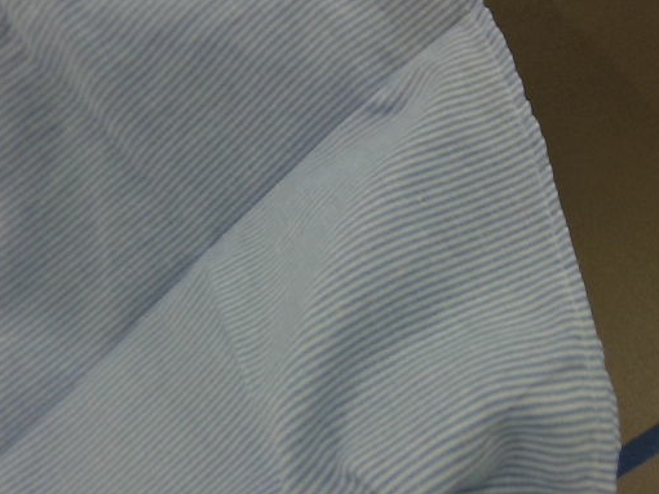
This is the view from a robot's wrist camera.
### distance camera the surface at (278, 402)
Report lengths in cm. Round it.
I'd say 16 cm.

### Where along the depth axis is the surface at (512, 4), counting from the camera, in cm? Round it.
The depth is 20 cm.

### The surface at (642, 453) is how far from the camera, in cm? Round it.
22 cm or so.

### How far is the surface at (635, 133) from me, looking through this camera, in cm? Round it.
It's 21 cm away.

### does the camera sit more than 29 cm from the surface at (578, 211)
No.

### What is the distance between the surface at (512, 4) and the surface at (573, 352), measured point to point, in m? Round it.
Around 0.12 m, point to point.

